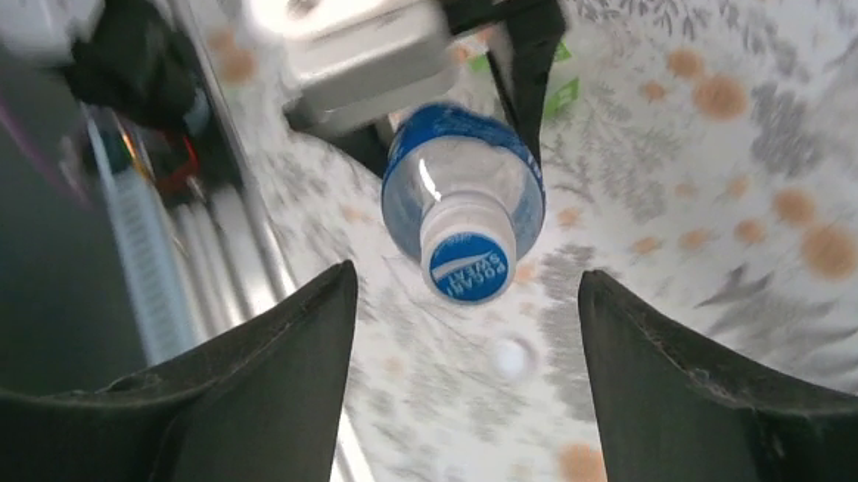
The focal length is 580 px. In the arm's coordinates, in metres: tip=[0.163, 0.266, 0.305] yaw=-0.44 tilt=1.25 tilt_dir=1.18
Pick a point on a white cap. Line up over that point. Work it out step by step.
White cap: pixel (466, 233)
Going straight down, the gripper lands at: (484, 305)
Offset right in the picture ≈ -0.004 m
Offset up in the picture ≈ 0.020 m
Picture right, in the arm's axes = (cos(yaw), sin(yaw)) = (cos(-0.44), sin(-0.44)) = (0.905, -0.426)
Picture up, in the arm's axes = (-sin(yaw), cos(yaw)) = (0.426, 0.905)
Move = offset right * picture right + offset up * picture up = -0.004 * (0.905, -0.426) + 0.020 * (0.426, 0.905) = (0.005, 0.020) m
New position = tip + move = (0.163, 0.266) + (0.005, 0.020) = (0.168, 0.286) m
Length of the move = sqrt(0.005^2 + 0.020^2) = 0.021 m
Lined up to begin with (within 0.02 m)? 0.021 >= 0.02, so no
